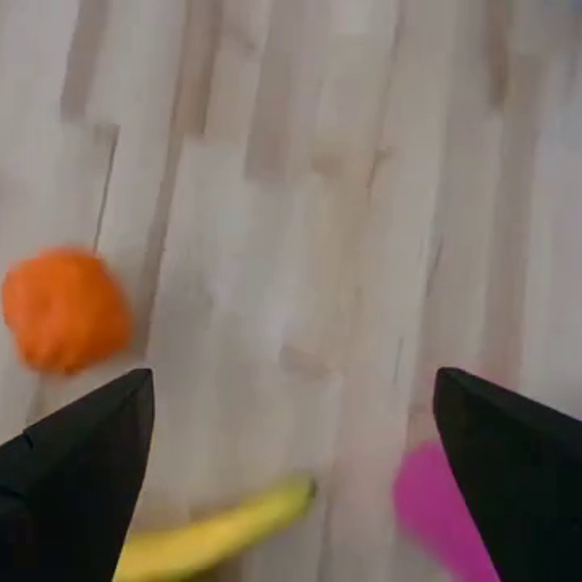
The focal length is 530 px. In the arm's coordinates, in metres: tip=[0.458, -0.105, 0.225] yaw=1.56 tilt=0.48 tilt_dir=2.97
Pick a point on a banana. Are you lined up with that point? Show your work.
Banana: pixel (212, 531)
Going straight down, the gripper lands at: (239, 370)
Error right in the image ≈ -0.018 m
Error up in the image ≈ -0.091 m
Image right, in the arm's axes = (cos(yaw), sin(yaw)) = (cos(1.56), sin(1.56)) = (0.011, 1.000)
Image up, in the arm's axes = (-sin(yaw), cos(yaw)) = (-1.000, 0.011)
Move = error right × image right + error up × image up = -0.018 × (0.011, 1.000) + (-0.091) × (-1.000, 0.011) = (0.091, -0.019) m
New position = tip + move = (0.458, -0.105) + (0.091, -0.019) = (0.549, -0.124) m
Length of the move = √(0.091² + (-0.019)²) = 0.093 m
Lined up (within 0.02 m)? 0.093 ≥ 0.02, so no
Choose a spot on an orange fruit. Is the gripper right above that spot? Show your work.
Orange fruit: pixel (63, 307)
Going straight down, the gripper lands at: (239, 370)
Error right in the image ≈ -0.096 m
Error up in the image ≈ 0.034 m
Image right, in the arm's axes = (cos(yaw), sin(yaw)) = (cos(1.56), sin(1.56)) = (0.011, 1.000)
Image up, in the arm's axes = (-sin(yaw), cos(yaw)) = (-1.000, 0.011)
Move = error right × image right + error up × image up = -0.096 × (0.011, 1.000) + 0.034 × (-1.000, 0.011) = (-0.035, -0.096) m
New position = tip + move = (0.458, -0.105) + (-0.035, -0.096) = (0.423, -0.201) m
Length of the move = √((-0.035)² + (-0.096)²) = 0.102 m
Lined up (within 0.02 m)? 0.102 ≥ 0.02, so no
